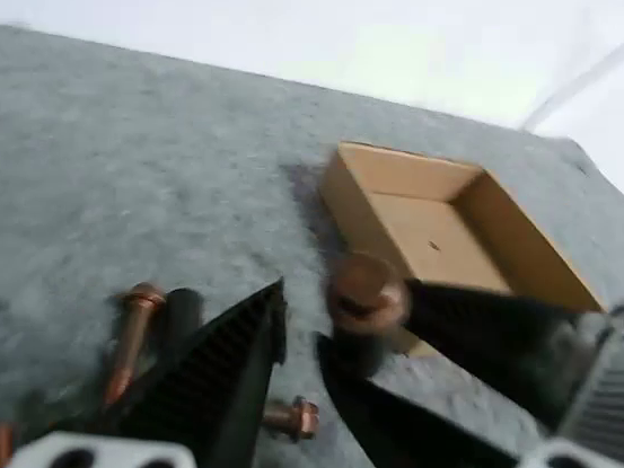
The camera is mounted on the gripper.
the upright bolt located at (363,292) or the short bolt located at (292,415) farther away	The short bolt.
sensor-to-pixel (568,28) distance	591 mm.
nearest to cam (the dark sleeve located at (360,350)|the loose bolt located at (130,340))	The dark sleeve.
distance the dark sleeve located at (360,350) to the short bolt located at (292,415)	105 mm.
